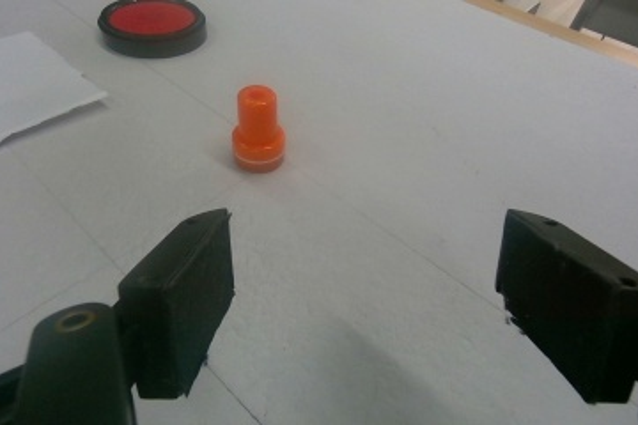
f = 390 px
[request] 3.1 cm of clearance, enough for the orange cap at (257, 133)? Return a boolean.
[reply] true
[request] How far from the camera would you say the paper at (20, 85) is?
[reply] It's 22 cm away.
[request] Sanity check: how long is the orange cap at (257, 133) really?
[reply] About 4 cm.
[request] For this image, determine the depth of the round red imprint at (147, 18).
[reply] It's about 26 cm away.
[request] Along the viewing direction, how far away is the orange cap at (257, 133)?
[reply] The orange cap at (257, 133) sits about 18 cm away.
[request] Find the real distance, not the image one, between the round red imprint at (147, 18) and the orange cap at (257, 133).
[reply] Estimated: 16 cm.
